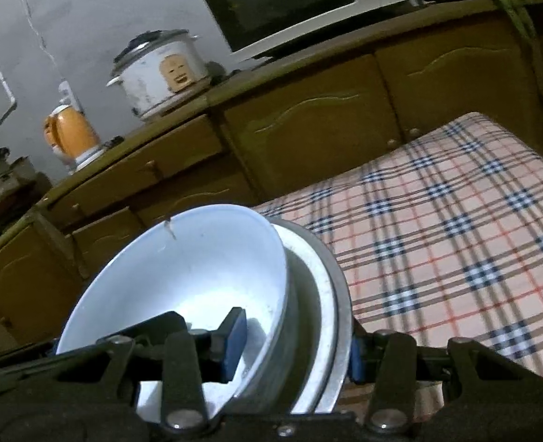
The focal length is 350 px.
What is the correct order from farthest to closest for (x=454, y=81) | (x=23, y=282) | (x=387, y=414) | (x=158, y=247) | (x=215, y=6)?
(x=23, y=282) > (x=215, y=6) > (x=454, y=81) > (x=158, y=247) > (x=387, y=414)

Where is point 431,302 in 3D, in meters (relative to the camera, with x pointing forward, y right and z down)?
(0.343, 0.173, 0.088)

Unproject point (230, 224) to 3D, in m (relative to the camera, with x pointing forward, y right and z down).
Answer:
(0.157, -0.018, 0.002)

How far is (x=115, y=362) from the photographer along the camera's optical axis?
0.07 m

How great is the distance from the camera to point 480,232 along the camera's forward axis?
0.39 metres

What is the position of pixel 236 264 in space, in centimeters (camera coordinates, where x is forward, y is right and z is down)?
(16.5, -1.7, 2.1)

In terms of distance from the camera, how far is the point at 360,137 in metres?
0.75

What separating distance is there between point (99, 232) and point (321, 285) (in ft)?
3.56

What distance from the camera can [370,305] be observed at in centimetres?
38.4

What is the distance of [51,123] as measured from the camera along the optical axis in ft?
3.15

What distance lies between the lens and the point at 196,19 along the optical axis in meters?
1.09

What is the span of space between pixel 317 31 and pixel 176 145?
43.2cm

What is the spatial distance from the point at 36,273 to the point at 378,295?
1193 mm

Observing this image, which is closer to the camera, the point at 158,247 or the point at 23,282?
the point at 158,247

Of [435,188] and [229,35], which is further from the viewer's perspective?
[229,35]

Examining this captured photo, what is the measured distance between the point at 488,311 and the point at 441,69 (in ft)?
1.83

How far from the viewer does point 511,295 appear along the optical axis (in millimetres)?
291

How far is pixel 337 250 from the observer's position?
1.631 ft

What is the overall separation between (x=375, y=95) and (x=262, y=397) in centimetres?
72.0

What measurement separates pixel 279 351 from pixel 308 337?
14 mm

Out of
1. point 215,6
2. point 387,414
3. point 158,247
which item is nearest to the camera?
point 387,414

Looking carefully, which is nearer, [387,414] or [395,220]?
[387,414]

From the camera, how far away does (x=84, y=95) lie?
1307 mm
